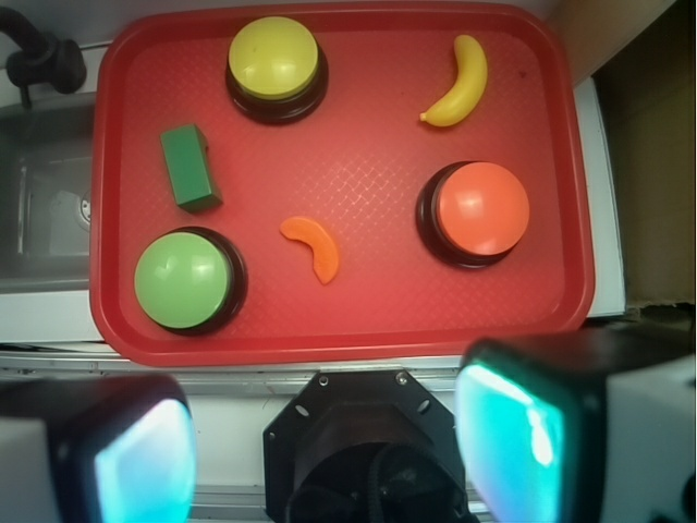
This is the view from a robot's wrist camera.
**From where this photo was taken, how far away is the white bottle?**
I can't spot any white bottle.

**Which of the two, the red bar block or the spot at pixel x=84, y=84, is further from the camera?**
There isn't a red bar block in this view.

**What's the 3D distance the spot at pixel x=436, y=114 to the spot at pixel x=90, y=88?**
0.310 meters

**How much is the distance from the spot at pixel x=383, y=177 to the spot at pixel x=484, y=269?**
0.113 meters

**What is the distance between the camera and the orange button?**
0.264 meters

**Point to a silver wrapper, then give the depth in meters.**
I don't see a silver wrapper.

